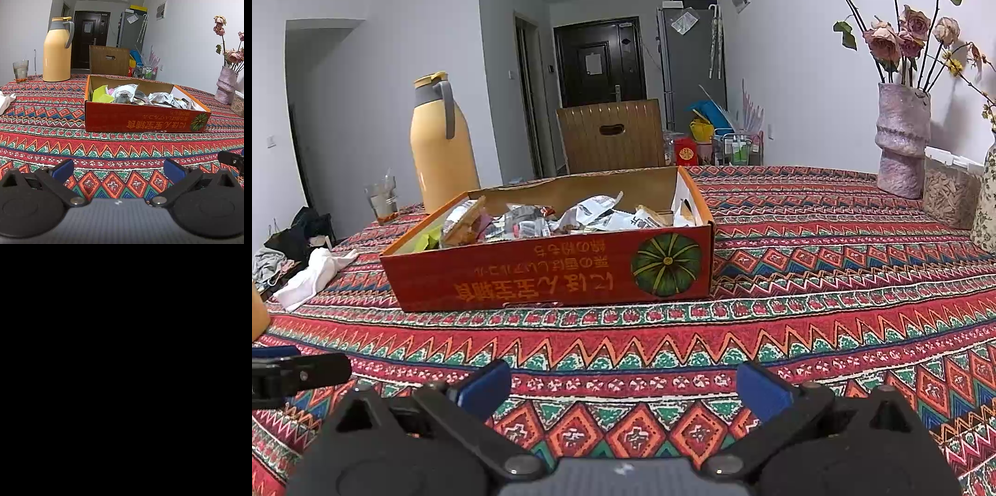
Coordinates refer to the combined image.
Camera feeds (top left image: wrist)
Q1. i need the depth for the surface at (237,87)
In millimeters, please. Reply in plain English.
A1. The surface at (237,87) has a depth from the camera of 745 mm.

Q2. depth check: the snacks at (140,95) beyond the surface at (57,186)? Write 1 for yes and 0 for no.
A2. 1

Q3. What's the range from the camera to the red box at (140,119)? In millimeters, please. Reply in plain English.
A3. The distance between the lens and the red box at (140,119) is 303 mm.

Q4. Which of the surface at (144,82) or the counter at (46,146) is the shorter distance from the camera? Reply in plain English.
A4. Comparing how far the surface at (144,82) and the counter at (46,146) are from the camera, the nearer is the counter at (46,146).

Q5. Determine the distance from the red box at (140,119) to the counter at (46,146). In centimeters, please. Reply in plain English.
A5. The actual distance between the red box at (140,119) and the counter at (46,146) is close to 20.1 cm.

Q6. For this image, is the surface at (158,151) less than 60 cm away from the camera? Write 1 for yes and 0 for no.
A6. 1

